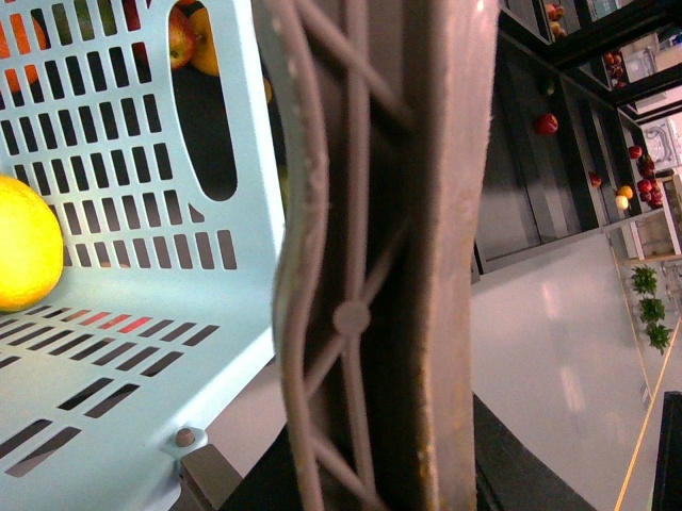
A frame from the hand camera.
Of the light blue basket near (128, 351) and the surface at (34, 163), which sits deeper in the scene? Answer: the surface at (34, 163)
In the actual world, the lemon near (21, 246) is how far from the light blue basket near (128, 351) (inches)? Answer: 3.9 inches
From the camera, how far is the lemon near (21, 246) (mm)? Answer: 248 millimeters
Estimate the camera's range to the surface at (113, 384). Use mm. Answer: 197 millimeters
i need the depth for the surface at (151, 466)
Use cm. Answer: 14.8 centimeters
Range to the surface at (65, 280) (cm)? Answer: 28.5 centimeters
